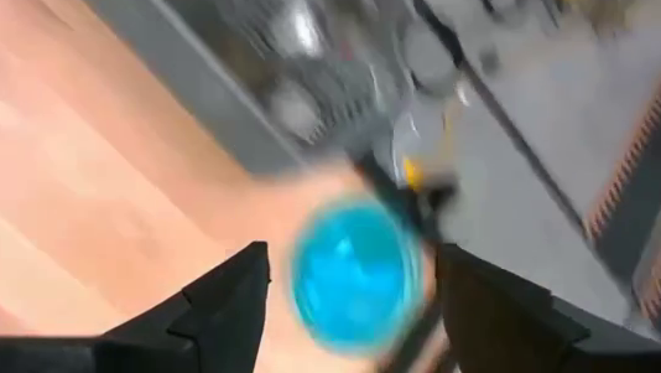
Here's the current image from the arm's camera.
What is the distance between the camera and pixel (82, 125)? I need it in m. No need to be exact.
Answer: 0.32 m.
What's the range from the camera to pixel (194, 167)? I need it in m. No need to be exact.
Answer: 0.36 m.
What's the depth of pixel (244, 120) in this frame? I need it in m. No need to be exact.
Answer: 0.30 m.
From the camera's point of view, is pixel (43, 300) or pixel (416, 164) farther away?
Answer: Pixel (416, 164).
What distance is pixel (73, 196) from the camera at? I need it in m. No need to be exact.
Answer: 0.32 m.
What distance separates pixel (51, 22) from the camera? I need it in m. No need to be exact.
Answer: 0.32 m.
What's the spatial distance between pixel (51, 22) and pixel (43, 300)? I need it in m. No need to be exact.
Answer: 0.22 m.
